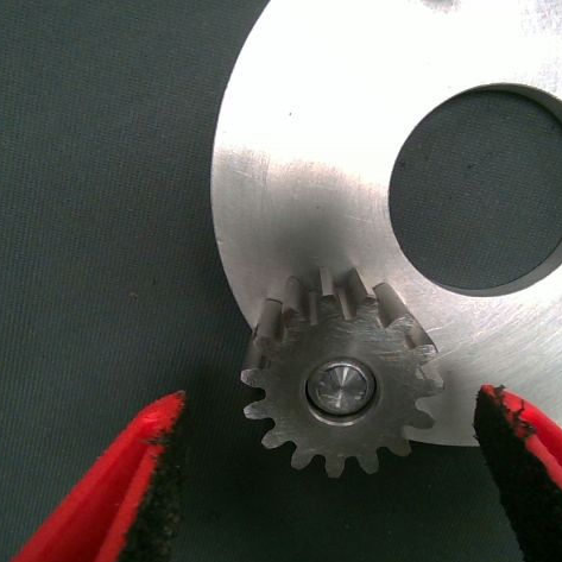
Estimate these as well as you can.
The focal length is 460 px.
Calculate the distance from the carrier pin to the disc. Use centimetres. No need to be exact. ~5 centimetres
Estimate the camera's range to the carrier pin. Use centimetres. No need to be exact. ~10 centimetres
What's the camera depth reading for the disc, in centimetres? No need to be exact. ~11 centimetres
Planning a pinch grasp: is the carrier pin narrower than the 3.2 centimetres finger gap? Yes
